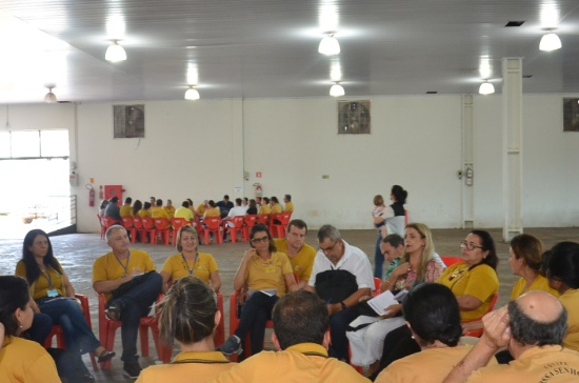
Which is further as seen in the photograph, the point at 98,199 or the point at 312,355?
the point at 98,199

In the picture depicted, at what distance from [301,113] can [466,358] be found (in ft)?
60.3

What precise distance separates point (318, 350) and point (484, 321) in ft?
1.78

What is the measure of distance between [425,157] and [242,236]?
6.11 metres

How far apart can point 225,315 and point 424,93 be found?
43.1 ft

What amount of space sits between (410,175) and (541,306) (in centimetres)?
1825

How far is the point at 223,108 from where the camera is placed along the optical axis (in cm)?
2064

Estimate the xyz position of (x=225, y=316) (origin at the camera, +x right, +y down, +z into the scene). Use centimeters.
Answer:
(-72, 142, 794)

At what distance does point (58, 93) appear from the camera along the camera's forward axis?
18.6m

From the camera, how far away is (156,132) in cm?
2086

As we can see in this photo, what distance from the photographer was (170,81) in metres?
16.7

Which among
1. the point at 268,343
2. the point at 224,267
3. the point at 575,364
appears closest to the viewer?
the point at 575,364

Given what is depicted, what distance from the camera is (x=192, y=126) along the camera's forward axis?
20749 mm

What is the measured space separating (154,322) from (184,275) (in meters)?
0.51

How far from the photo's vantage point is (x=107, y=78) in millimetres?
15940

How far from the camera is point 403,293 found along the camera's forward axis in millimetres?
4933

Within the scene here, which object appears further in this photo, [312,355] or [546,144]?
[546,144]

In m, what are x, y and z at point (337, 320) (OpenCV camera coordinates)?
(0.36, 0.96, 5.18)

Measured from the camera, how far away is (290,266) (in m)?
6.05

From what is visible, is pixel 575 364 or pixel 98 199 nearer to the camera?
pixel 575 364

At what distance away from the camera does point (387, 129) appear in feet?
66.5

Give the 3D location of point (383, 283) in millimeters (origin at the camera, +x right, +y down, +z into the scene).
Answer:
(752, 736, 5559)

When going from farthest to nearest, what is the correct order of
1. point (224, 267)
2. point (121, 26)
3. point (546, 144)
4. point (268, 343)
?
1. point (546, 144)
2. point (224, 267)
3. point (121, 26)
4. point (268, 343)
